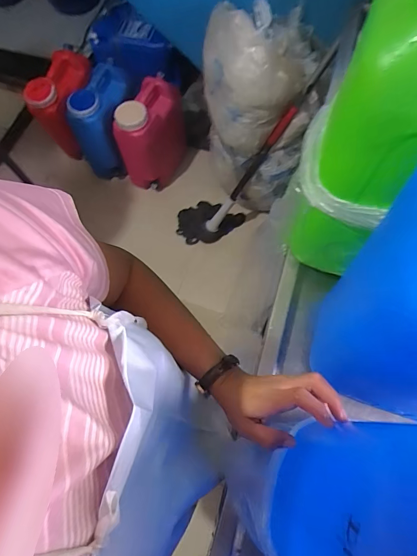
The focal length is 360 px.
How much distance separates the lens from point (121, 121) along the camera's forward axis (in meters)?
1.214

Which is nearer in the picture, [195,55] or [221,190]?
[195,55]

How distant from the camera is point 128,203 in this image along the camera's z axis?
1.631m

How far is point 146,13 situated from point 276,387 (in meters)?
1.370

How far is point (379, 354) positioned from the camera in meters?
0.325

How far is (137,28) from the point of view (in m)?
1.474

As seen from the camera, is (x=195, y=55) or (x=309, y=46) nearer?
(x=309, y=46)

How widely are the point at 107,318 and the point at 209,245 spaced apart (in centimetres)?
126.3

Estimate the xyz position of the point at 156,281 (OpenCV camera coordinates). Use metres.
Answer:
(-0.070, 0.004, 0.479)

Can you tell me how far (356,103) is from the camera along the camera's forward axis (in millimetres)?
337

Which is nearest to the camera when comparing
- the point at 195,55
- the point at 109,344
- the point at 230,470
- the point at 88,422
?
the point at 88,422

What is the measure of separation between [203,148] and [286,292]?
1252 mm

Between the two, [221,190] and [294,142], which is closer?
[294,142]

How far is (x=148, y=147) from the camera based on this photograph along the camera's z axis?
1300 mm

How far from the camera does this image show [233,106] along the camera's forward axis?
1076 millimetres

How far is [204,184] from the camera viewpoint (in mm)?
1599

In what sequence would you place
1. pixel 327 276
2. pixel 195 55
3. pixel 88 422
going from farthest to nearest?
pixel 195 55, pixel 327 276, pixel 88 422

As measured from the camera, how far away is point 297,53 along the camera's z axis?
103.5cm

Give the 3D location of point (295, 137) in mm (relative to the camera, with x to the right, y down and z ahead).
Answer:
(280, -451, 1143)

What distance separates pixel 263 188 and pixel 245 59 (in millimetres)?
468

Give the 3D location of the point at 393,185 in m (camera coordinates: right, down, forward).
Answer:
(0.188, -0.094, 0.362)

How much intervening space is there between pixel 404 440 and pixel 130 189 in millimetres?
1577

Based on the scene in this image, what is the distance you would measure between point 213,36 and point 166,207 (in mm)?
763
